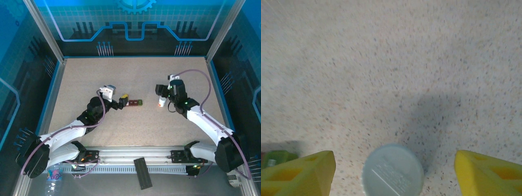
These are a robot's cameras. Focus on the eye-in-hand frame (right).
The white cap @ (392, 171) — how much sideways and how much up or down to line up?
Left by 0.0 inches and down by 0.6 inches.
Guess how far the white cap @ (392, 171) is from the lens.
A) 2.8 inches
B) 4.0 inches
B)
